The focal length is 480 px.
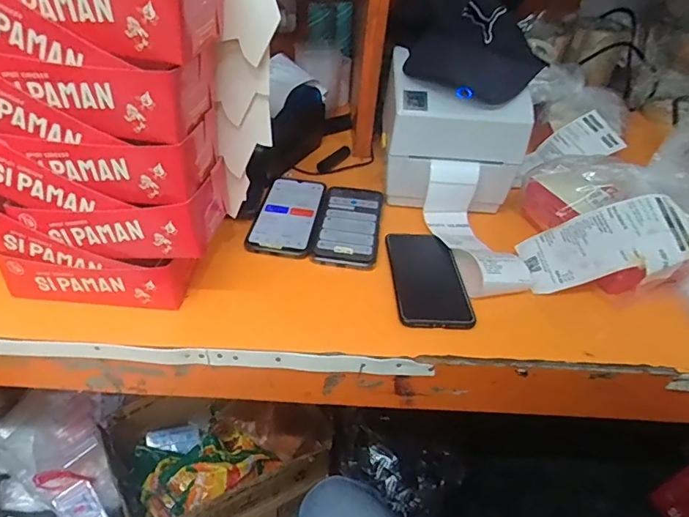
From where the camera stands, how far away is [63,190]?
403 millimetres

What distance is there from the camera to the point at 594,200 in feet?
1.991

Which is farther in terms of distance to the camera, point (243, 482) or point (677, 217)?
point (243, 482)

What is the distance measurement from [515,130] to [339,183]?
0.822 ft

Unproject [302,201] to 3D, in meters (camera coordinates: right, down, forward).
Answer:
(-0.059, -0.079, 0.666)

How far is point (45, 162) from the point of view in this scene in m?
0.389

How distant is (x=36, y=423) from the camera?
1.060 m

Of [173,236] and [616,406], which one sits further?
[616,406]

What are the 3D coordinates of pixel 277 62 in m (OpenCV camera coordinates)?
(-0.108, -0.311, 0.763)

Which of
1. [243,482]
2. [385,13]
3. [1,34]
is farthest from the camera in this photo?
[243,482]

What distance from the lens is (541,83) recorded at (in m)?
0.859

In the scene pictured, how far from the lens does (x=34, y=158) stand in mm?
387

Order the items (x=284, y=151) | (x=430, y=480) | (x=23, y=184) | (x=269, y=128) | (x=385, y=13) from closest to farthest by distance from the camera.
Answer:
(x=23, y=184) → (x=269, y=128) → (x=385, y=13) → (x=284, y=151) → (x=430, y=480)

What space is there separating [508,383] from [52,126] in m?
0.473

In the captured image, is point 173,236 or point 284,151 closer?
point 173,236

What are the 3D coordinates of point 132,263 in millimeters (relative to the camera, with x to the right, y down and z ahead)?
(-202, 5, 448)

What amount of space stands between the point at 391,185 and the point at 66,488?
36.19 inches

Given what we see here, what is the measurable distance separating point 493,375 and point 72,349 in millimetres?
411

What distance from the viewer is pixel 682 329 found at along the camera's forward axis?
0.526m

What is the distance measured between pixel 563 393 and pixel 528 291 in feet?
0.376

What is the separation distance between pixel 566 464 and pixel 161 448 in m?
0.868

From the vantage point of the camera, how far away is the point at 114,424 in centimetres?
87.6

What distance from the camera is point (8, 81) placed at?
351 mm
